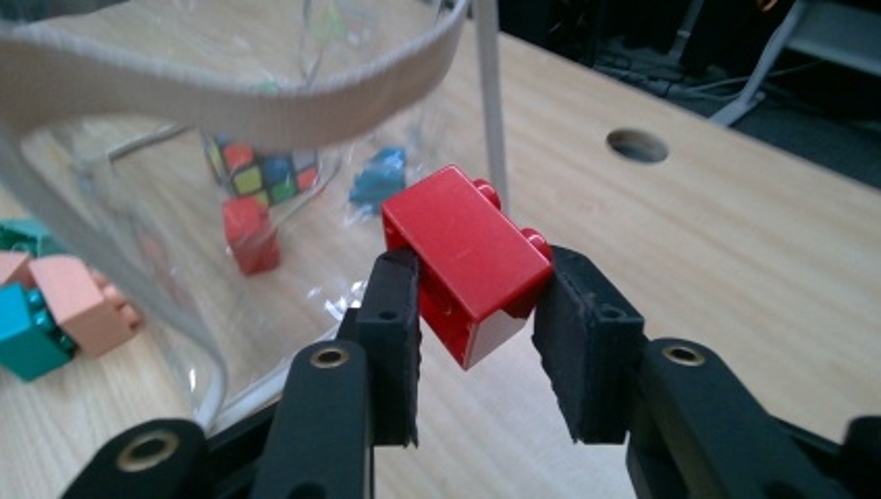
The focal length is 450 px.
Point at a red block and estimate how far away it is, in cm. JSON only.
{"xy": [252, 240], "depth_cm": 24.4}
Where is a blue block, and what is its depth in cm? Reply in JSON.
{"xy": [34, 346], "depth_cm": 20.3}
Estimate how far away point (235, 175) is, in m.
0.26
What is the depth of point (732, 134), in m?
0.39
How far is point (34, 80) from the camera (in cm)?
9.4
